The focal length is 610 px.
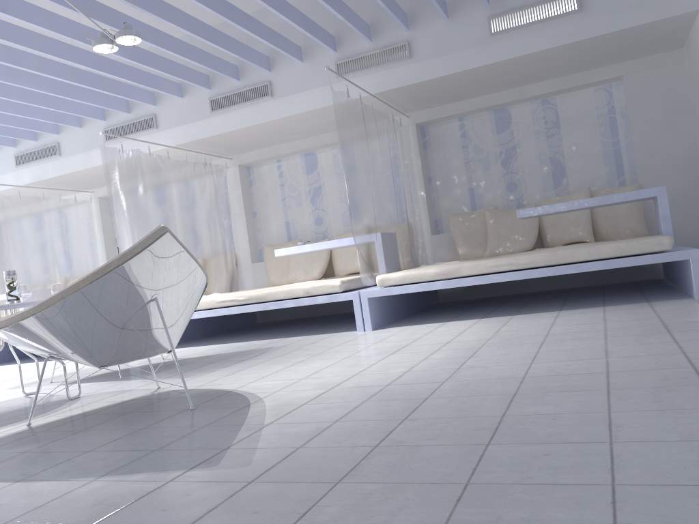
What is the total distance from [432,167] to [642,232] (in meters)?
2.16

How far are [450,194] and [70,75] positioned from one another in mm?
3802

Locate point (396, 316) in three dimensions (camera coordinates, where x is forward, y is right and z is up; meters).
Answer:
(4.97, 0.38, -0.45)

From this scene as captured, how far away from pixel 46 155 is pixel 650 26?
6.27 m

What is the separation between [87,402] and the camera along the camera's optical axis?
2999 millimetres

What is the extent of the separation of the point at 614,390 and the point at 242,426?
1.18 meters

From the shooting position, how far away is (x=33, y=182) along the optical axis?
23.3ft

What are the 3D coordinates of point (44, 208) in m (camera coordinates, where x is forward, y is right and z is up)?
(7.32, -3.68, 0.65)

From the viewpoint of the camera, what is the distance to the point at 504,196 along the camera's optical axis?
620 cm

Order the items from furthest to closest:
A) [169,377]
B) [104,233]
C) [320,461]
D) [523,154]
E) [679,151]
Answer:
[104,233] > [523,154] > [679,151] > [169,377] > [320,461]

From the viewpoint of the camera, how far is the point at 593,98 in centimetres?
584

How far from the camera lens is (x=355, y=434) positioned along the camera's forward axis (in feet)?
5.65

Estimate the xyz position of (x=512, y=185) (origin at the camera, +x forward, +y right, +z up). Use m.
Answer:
(6.17, 1.67, 0.78)

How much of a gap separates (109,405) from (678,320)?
274 cm

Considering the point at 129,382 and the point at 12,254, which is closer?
the point at 129,382

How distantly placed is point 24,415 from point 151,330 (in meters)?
0.85

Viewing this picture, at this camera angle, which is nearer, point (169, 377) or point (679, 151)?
point (169, 377)

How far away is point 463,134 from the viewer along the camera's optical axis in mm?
6335

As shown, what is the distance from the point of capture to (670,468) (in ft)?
3.85

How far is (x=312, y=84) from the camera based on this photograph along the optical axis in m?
5.66

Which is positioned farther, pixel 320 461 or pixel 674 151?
pixel 674 151

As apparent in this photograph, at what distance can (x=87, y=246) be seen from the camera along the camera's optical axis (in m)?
7.86

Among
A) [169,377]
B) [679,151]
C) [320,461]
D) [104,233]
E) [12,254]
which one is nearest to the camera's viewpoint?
[320,461]
